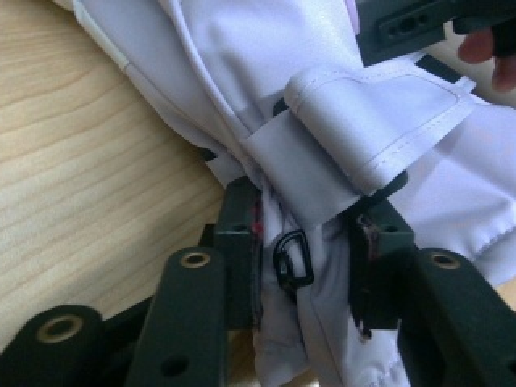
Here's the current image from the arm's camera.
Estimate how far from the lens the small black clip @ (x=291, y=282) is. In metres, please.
About 0.089 metres.
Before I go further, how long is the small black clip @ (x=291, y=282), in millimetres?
About 14 millimetres.
